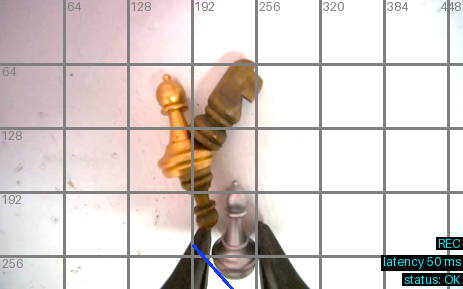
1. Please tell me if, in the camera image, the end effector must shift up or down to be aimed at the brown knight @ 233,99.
up
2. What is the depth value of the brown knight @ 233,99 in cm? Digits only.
6.7
